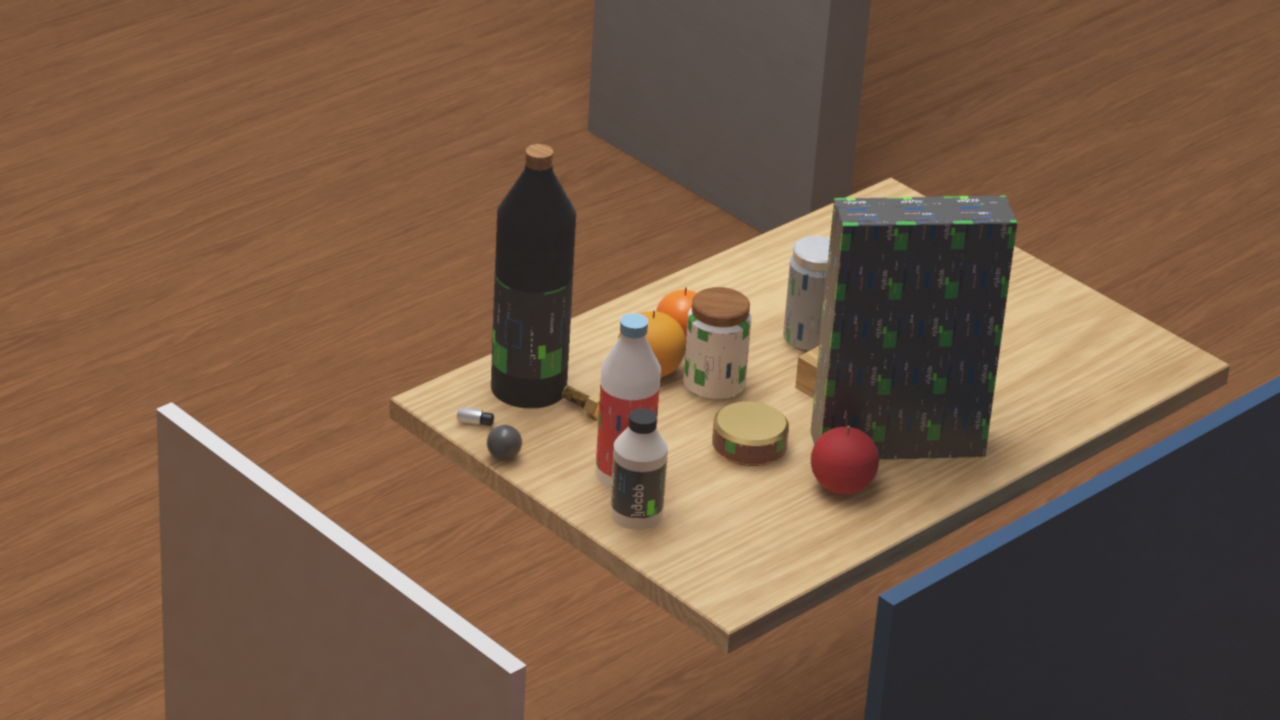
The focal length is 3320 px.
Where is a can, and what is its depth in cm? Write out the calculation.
Pixel: (750, 433)
Edge pixels: (712, 433), (788, 433)
Span in the image = 788 - 712 = 76 px
Physical span: about 8.5 cm
Depth = focal length * physical span / span in the image = 3320 * 8.5 / 76 = 371.3 cm
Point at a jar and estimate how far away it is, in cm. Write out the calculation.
Pixel: (806, 292)
Edge pixels: (799, 349), (811, 236)
Span in the image = sqrt((811 - 799)^2 + (349 - 236)^2) = 114 px
Physical span: about 13.6 cm
Depth = focal length * physical span / span in the image = 3320 * 13.6 / 114 = 396.1 cm
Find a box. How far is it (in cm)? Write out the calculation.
Pixel: (914, 322)
Edge pixels: (822, 315), (1001, 333)
Span in the image = sqrt((1001 - 822)^2 + (333 - 315)^2) = 180 px
Physical span: about 19.9 cm
Depth = focal length * physical span / span in the image = 3320 * 19.9 / 180 = 367.0 cm
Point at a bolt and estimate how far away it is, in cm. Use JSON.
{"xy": [583, 401], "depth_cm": 375.3}
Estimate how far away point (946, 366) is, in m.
3.66
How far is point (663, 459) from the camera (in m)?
3.54
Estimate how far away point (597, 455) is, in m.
3.64
